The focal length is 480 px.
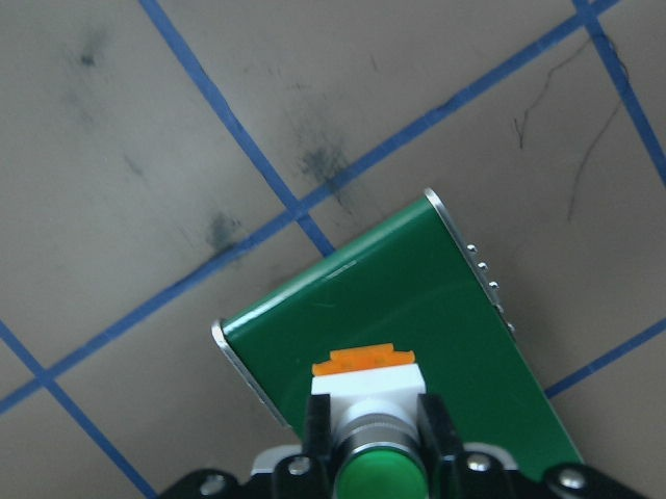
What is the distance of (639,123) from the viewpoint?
34.6 centimetres

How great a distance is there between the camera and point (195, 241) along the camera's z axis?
1.159ft

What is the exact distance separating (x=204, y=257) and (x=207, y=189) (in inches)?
1.98

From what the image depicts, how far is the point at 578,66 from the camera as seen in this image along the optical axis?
0.335 metres

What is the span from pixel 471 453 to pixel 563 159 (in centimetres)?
29.1

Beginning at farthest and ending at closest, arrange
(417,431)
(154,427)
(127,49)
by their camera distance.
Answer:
(154,427) > (127,49) > (417,431)

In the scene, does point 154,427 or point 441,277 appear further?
point 154,427

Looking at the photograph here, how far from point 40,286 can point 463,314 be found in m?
0.305

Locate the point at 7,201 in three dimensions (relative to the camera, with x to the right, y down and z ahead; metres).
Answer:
(-0.236, -0.033, 0.342)

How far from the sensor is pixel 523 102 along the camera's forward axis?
340mm

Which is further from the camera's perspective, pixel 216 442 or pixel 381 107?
pixel 216 442

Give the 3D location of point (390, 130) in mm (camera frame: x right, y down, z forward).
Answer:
(37, -82, 341)

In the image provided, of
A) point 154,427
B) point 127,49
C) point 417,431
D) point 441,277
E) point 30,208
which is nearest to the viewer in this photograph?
point 417,431

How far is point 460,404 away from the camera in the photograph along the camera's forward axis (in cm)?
31.5

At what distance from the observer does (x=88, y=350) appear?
0.370m

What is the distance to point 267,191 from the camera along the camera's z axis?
34.7 cm

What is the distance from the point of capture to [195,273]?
1.178ft

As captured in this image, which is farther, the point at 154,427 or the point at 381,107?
the point at 154,427

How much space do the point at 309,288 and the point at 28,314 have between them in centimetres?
22.8

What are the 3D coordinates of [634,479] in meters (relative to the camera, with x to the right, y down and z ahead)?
(0.258, 0.204, 0.417)

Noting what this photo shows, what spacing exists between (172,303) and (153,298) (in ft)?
0.046

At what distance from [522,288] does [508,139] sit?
114 millimetres

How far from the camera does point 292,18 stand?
32.1 cm
